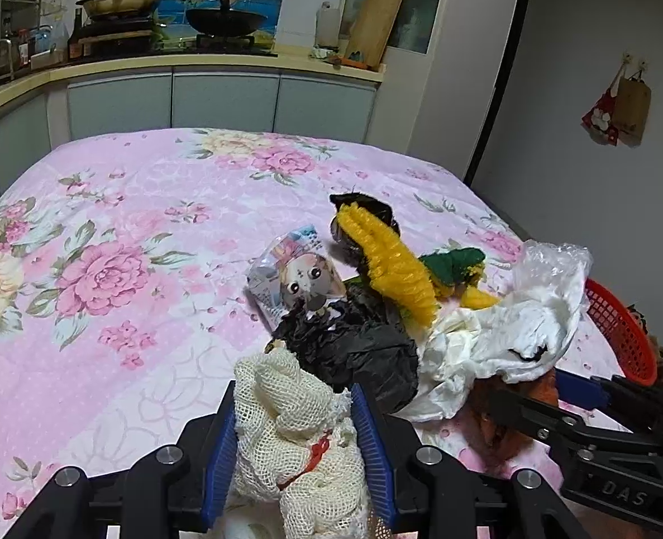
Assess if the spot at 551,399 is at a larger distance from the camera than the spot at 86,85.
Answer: No
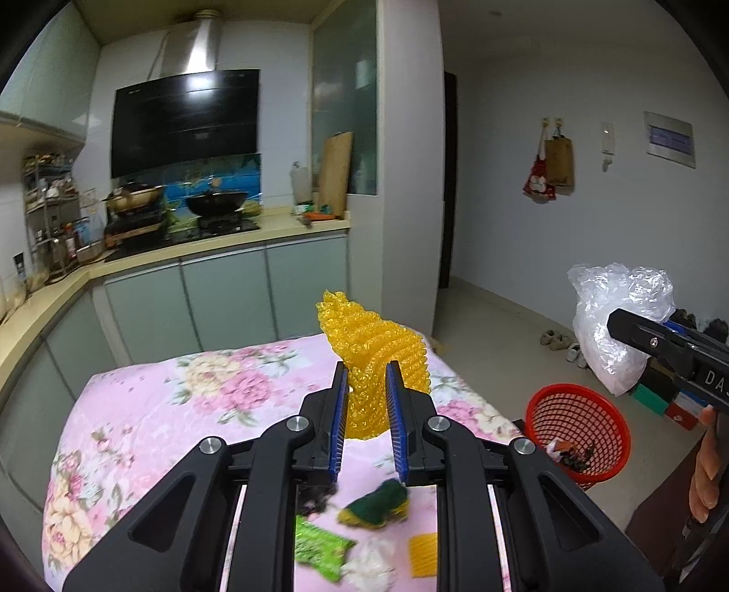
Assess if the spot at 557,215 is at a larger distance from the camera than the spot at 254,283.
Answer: Yes
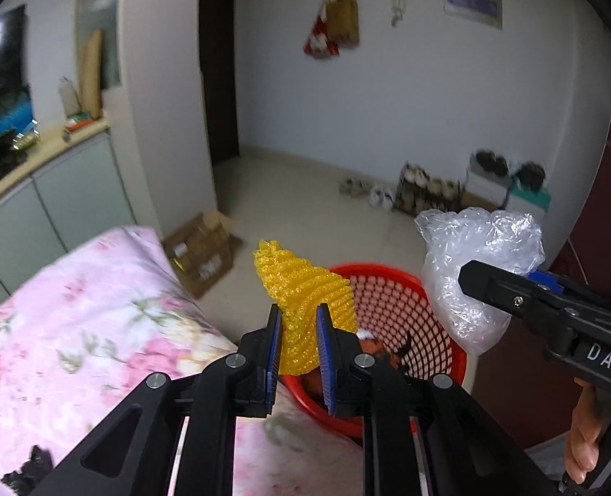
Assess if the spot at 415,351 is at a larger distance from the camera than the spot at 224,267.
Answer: No
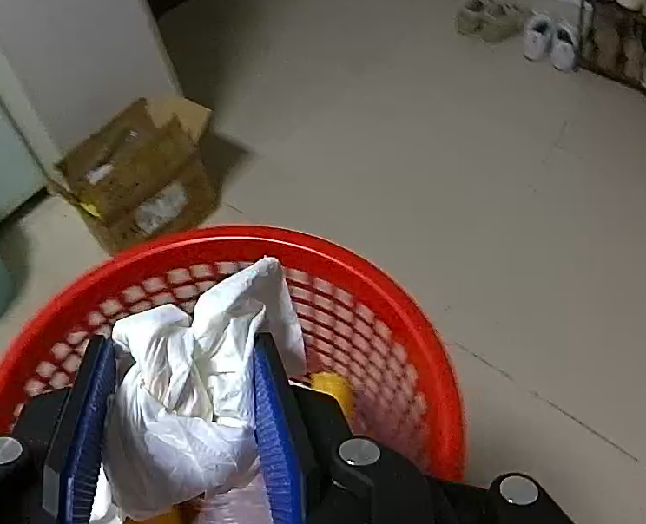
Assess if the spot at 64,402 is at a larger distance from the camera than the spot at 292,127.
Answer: No
